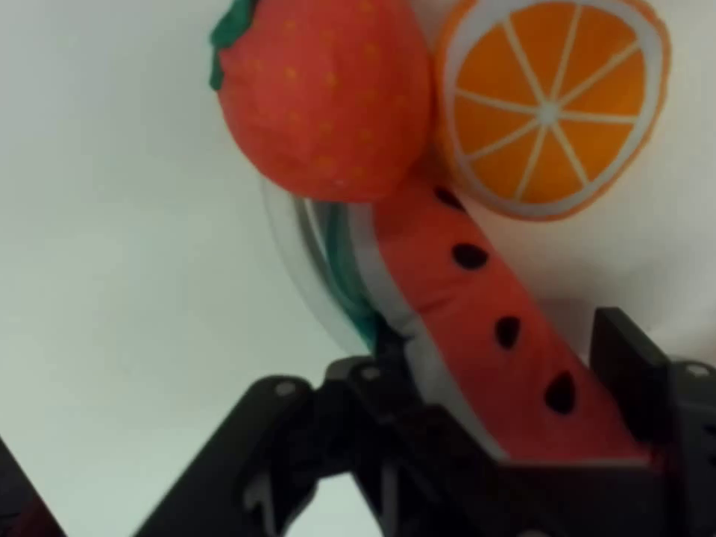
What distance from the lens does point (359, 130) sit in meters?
0.115

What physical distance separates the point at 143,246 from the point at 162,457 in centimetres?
10.0

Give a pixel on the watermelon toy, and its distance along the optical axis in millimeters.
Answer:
(429, 275), 140 millimeters

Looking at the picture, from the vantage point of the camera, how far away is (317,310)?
196 mm

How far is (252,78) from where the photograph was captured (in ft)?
0.372

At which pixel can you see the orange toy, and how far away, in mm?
[547, 112], 122 mm

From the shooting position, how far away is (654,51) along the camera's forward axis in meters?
0.119

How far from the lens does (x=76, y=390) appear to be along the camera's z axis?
25.0 cm

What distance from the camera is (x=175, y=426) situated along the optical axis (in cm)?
24.2

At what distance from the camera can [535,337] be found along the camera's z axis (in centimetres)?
13.7

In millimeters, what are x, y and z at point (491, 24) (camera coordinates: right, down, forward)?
(29, -54, 120)

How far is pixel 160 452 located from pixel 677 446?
0.220 m

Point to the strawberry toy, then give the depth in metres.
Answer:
(327,101), 0.112 metres

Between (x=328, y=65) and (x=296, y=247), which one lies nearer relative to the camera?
(x=328, y=65)

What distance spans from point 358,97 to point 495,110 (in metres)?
0.034

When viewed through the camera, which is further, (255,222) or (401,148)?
(255,222)

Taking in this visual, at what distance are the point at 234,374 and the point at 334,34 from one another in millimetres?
151

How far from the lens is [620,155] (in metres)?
0.126

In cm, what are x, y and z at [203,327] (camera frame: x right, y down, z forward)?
(-6.0, 2.3, 21.9)

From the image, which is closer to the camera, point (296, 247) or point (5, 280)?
point (296, 247)
